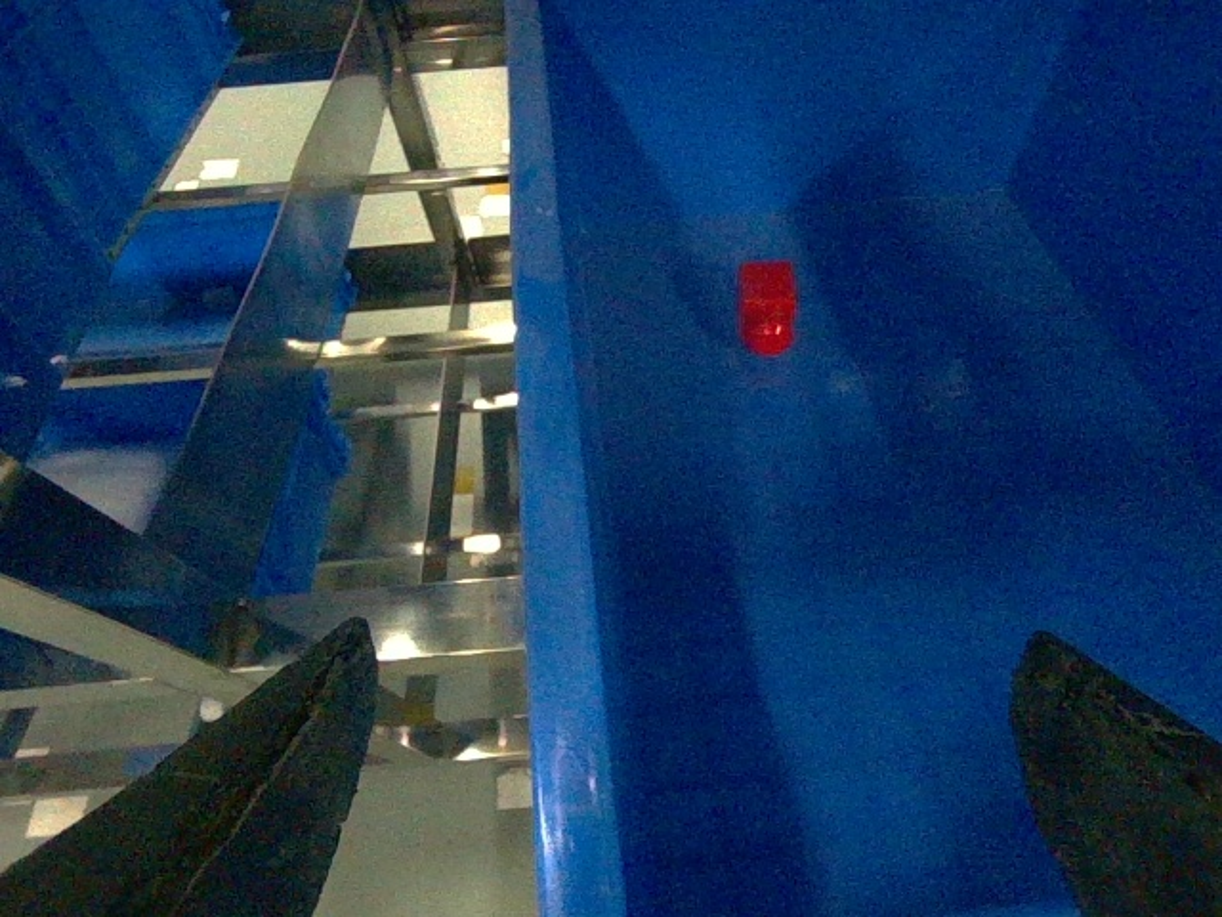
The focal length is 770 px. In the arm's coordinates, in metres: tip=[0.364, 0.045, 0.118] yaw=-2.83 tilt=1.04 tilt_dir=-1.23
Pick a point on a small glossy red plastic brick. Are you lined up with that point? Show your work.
Small glossy red plastic brick: at (766, 281)
Where the gripper would land if it went straight down: (672, 818)
Offset right in the picture: about 0.060 m
Offset up in the picture: about 0.298 m
Picture right, in the arm's axes = (cos(yaw), sin(yaw)) = (cos(-2.83), sin(-2.83)) = (-0.952, -0.307)
Picture up, in the arm's axes = (-sin(yaw), cos(yaw)) = (0.307, -0.952)
Move = offset right * picture right + offset up * picture up = 0.060 * (-0.952, -0.307) + 0.298 * (0.307, -0.952) = (0.034, -0.302) m
Goal = tip + move = (0.364, 0.045) + (0.034, -0.302) = (0.398, -0.257) m
Length of the move = sqrt(0.034^2 + (-0.302)^2) = 0.304 m
Lined up (within 0.02 m)? 0.304 >= 0.02, so no
